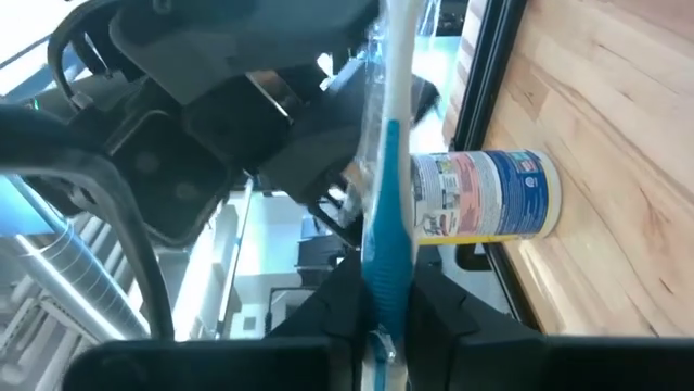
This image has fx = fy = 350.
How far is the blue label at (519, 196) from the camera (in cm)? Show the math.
Real span ≈ 8.9 cm
Edge pixels: (515, 153), (524, 232)
Span in the image = √((524 − 515)² + (232 − 153)²) = 80 px
Distance = focal length × real span / span in the image = 350 × 8.9 / 80 = 38.9 cm
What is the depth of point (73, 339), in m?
2.37
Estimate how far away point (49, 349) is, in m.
2.19
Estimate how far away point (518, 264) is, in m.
0.47
